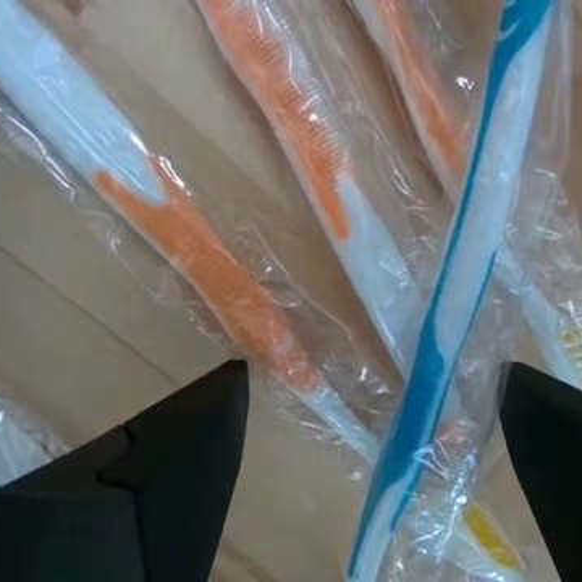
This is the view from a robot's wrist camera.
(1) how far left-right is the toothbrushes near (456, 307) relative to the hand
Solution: Right 0.6in.
